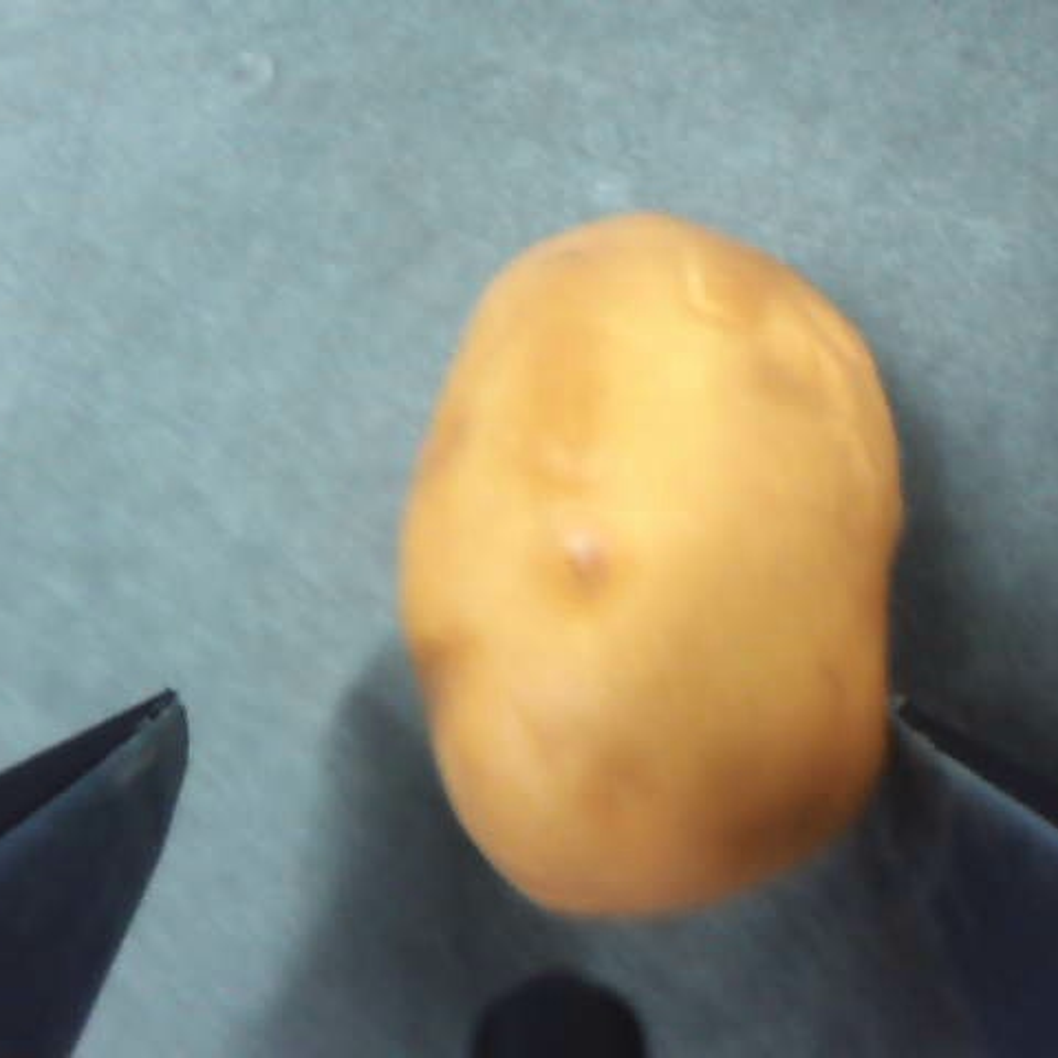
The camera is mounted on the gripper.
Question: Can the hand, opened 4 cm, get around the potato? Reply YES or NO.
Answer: NO.

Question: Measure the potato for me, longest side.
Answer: It comes to about 8.4 cm.

